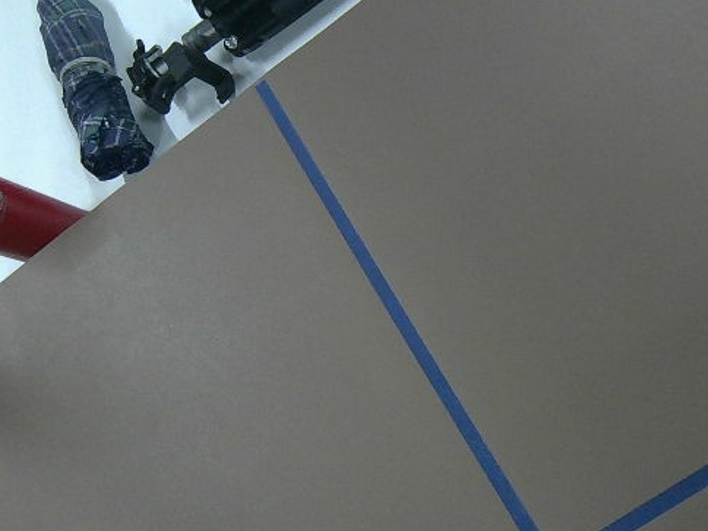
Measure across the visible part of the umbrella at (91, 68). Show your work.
Real size ~ 5.1 cm
Endpoints: (60, 81), (113, 60)
Size in pixels = sqrt((113 - 60)**2 + (81 - 60)**2) = 57 px
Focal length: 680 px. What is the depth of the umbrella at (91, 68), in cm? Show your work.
Depth = focal length * real size / size in pixels = 680 * 5.1 / 57 = 60.8 cm
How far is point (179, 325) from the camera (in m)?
0.497
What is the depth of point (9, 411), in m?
0.526
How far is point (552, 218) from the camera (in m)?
0.434
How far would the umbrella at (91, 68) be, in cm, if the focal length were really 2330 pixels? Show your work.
Depth = focal length * real size / size in pixels = 2330 * 5.1 / 57 = 208.5 cm
